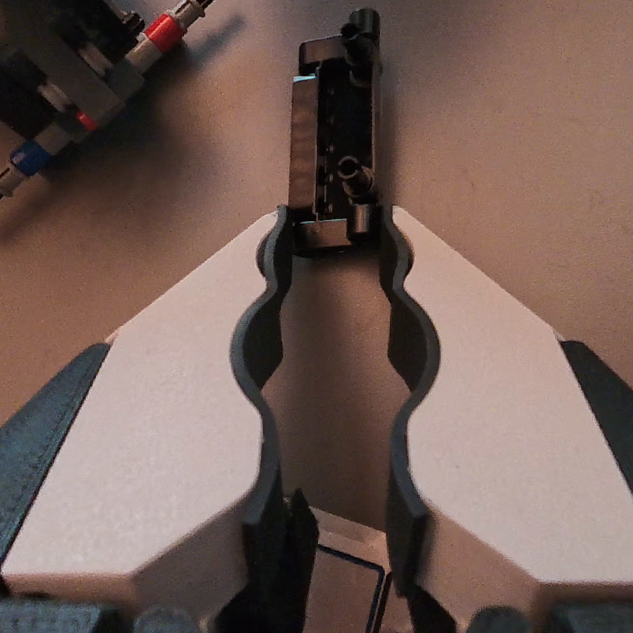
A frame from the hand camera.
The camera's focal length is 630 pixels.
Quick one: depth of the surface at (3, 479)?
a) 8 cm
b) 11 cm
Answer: a)
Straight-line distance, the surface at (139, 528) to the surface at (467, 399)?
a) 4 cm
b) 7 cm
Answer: a)
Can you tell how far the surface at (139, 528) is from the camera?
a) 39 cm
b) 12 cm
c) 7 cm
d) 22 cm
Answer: c)
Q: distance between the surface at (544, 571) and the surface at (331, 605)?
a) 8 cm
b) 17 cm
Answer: a)
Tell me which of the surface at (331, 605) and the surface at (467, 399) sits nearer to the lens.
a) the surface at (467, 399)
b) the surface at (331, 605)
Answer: a)
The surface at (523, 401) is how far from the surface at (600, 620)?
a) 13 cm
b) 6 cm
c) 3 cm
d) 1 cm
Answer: c)
